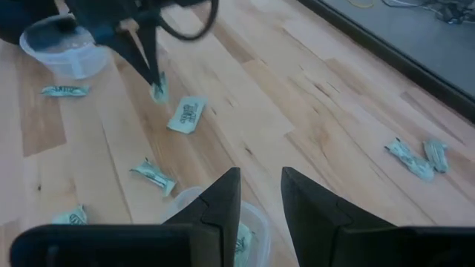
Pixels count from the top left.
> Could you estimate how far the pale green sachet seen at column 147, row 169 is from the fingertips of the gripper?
Approx. 7.7 in.
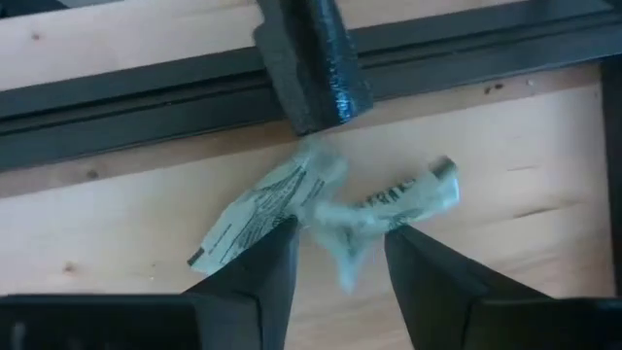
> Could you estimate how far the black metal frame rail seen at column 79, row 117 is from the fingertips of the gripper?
Approx. 3.4 in.
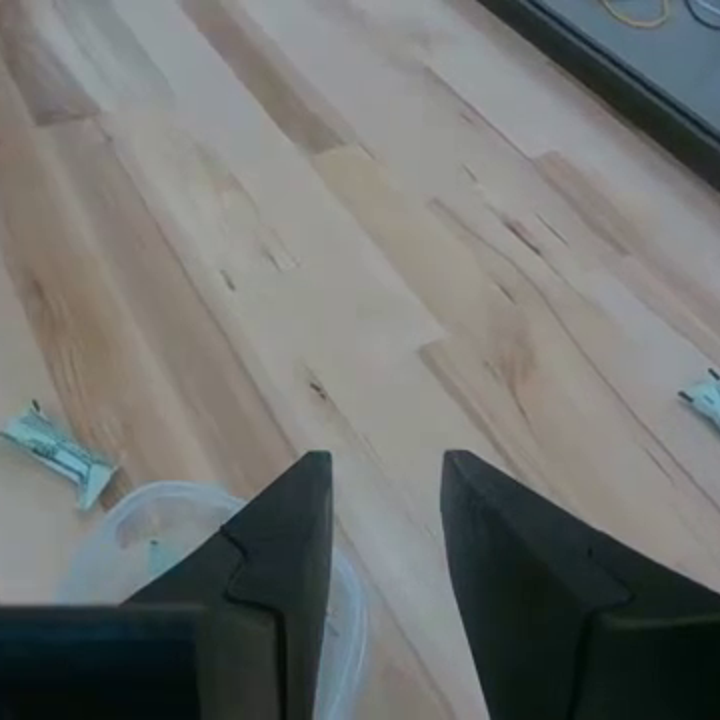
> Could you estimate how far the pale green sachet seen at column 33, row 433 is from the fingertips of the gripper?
Approx. 7.8 in.
